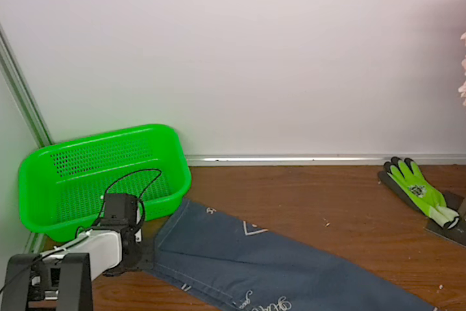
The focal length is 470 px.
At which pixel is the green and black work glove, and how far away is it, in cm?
(431, 203), 111.8 cm
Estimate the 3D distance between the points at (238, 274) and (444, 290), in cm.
43.6
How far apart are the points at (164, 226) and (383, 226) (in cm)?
51.1
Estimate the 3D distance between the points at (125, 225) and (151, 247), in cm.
13.6
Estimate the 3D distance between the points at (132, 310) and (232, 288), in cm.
21.5
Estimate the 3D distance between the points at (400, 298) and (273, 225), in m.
0.319
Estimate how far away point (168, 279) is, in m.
1.014
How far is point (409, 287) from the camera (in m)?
0.994
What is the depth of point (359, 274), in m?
1.007
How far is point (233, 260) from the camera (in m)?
1.036
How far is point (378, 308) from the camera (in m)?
0.935
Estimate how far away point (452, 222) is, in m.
1.074
